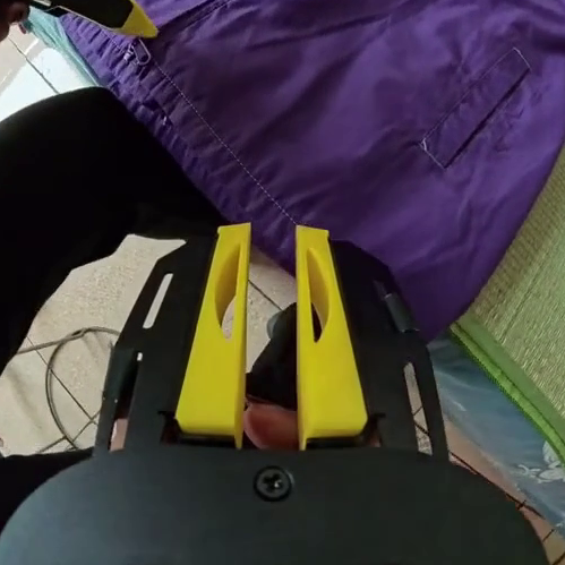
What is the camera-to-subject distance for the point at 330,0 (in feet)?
0.735

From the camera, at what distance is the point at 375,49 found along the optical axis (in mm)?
227

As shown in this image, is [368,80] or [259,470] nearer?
[259,470]

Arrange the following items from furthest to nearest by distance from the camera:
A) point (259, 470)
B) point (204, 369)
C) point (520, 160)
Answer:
point (520, 160), point (204, 369), point (259, 470)

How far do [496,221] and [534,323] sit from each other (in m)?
0.123

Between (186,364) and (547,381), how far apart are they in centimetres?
34.5

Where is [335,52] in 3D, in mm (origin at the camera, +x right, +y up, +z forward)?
(48, 197, 228)

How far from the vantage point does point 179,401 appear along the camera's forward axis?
66 millimetres

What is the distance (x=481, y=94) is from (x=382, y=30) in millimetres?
110

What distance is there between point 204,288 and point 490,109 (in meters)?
0.286

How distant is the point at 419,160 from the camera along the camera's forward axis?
0.223 meters

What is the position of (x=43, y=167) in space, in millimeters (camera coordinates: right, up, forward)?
(-221, 99, 231)

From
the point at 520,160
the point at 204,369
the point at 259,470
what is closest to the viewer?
the point at 259,470

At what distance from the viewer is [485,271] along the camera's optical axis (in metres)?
0.213

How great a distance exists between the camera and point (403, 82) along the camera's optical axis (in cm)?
22.3

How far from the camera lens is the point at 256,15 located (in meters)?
0.224

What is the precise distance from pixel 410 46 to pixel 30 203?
1.230ft

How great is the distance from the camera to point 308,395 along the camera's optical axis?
69mm

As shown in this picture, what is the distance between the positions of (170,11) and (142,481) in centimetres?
37.5

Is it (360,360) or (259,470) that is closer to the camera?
(259,470)

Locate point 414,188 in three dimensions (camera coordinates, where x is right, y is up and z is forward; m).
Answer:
(0.102, 0.069, 0.224)

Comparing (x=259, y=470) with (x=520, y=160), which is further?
(x=520, y=160)

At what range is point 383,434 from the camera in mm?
62
